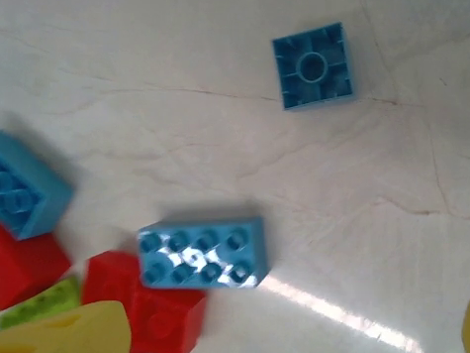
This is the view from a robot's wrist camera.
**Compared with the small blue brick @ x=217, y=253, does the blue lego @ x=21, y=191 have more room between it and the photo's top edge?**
No.

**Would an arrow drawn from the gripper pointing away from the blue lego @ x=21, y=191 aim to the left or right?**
Right.

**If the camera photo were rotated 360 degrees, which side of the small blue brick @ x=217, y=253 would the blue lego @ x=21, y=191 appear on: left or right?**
Left.

